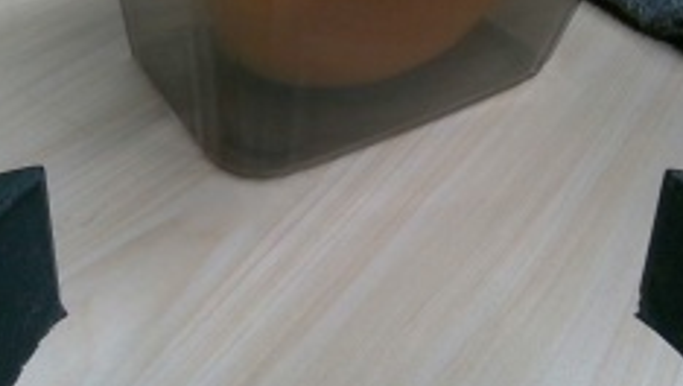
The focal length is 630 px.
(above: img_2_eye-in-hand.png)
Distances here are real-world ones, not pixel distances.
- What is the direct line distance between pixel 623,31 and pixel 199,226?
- approximately 279 mm
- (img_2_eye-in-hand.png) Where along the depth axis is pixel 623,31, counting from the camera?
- approximately 376 mm
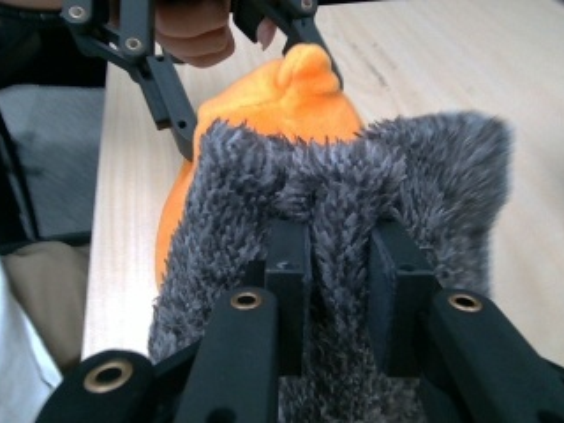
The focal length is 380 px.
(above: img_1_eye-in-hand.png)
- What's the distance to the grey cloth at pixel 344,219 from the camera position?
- approximately 85 mm
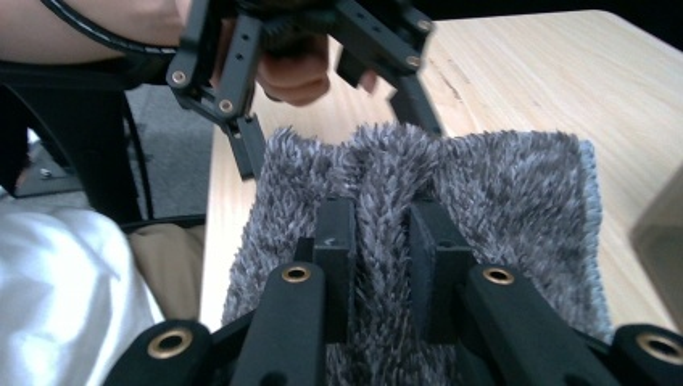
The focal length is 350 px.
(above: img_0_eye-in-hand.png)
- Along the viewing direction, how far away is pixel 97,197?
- approximately 481 mm
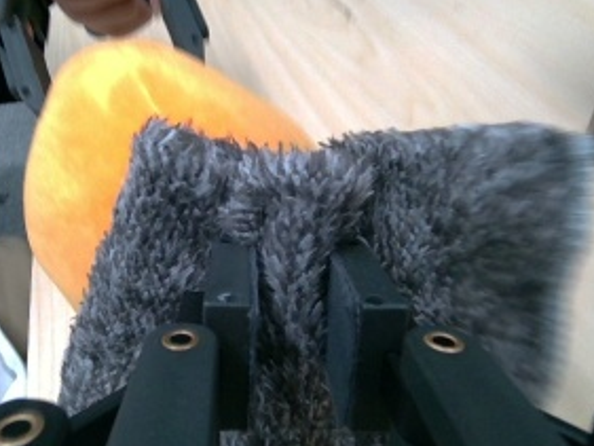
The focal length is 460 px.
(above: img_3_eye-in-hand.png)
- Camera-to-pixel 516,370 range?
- approximately 108 mm
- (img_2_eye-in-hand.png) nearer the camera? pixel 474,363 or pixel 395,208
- pixel 474,363
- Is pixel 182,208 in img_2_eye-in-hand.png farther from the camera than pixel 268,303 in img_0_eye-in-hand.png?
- yes
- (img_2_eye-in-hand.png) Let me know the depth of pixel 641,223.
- approximately 267 mm
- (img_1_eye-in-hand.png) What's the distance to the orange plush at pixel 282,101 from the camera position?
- approximately 131 mm
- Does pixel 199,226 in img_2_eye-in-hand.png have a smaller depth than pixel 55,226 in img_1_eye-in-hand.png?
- yes
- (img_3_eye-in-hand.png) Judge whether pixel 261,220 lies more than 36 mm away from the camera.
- yes
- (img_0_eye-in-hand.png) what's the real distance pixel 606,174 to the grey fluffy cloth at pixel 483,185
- approximately 289 mm
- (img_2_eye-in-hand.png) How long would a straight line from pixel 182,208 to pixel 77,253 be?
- approximately 42 mm
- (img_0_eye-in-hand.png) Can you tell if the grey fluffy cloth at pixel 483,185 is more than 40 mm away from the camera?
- yes
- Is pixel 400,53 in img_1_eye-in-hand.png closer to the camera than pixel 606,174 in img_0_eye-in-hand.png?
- no
